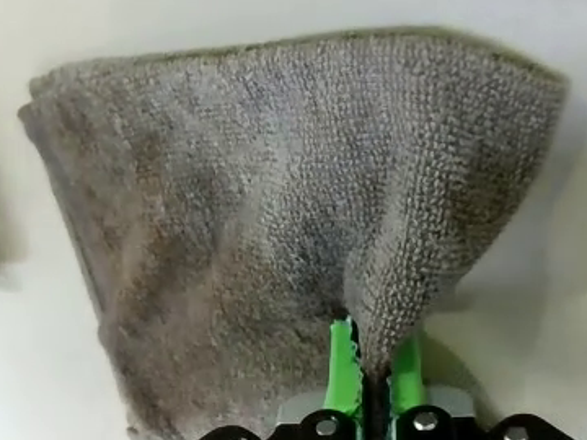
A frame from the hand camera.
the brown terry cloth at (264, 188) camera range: 14.6 cm
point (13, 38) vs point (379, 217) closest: point (379, 217)
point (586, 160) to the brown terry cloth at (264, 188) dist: 7.6 cm
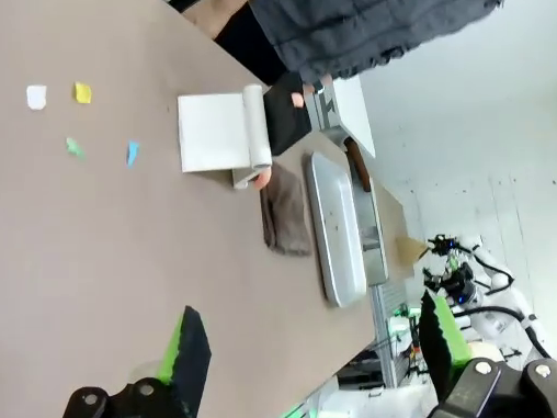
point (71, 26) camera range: 33.7 cm
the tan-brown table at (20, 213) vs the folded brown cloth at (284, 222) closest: the tan-brown table
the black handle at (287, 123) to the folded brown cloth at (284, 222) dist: 24.9 cm
